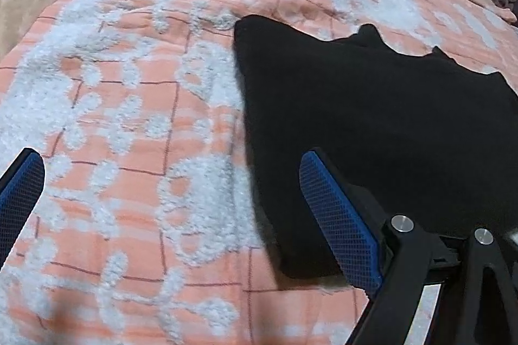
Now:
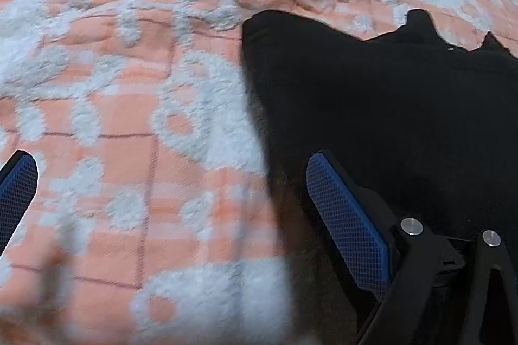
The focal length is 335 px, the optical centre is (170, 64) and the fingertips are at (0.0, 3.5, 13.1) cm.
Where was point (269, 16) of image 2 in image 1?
[252, 19]
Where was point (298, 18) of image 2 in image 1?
[271, 21]
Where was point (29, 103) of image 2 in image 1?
[91, 62]
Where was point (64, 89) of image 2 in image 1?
[116, 55]
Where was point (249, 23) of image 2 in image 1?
[239, 23]
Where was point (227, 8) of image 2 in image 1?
[225, 15]
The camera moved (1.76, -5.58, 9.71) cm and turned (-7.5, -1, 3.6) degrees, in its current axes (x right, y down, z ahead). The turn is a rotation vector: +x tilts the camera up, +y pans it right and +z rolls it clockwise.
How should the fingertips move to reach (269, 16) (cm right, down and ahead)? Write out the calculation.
In image 1: (252, 19)
Lens distortion: small
Without the rotation = (252, 19) rotated by (7.5, 1, -3.6) degrees = (256, -32)
Disparity in y = -32 - 16 = -48 px
Pixels from centre = -32 - 64 = -96 px
Depth = (focal length * move down - pixels from centre * move ahead) / disparity = (335 * (-5.58) - (-96) * 9.71) / (-48) = (-1869.3 - (-932.16)) / (-48) = -937.14 / (-48) = 19.5 cm
Right of the camera: about 6.0 cm
Down from the camera: about -2.9 cm
Offset = (right, down, depth) - fingertips = (6.0, -2.9, 19.5) - (0.0, 3.5, 13.1) = (6.0, -6.4, 6.4) cm
Would the fingertips close on that exact spot? no
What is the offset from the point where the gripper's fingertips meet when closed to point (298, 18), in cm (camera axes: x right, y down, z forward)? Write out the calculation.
In image 1: (271, 21)
Lens distortion: small
Without the rotation = (271, 21) rotated by (7.5, 1, -3.6) degrees = (276, -32)
Disparity in y = -32 - 18 = -50 px
Pixels from centre = -32 - 64 = -96 px
Depth = (focal length * move down - pixels from centre * move ahead) / disparity = (335 * (-5.58) - (-96) * 9.71) / (-50) = (-1869.3 - (-932.16)) / (-50) = -937.14 / (-50) = 18.7 cm
Right of the camera: about 7.6 cm
Down from the camera: about -2.8 cm
Offset = (right, down, depth) - fingertips = (7.6, -2.8, 18.7) - (0.0, 3.5, 13.1) = (7.6, -6.3, 5.6) cm
Would the fingertips close on that exact spot? no
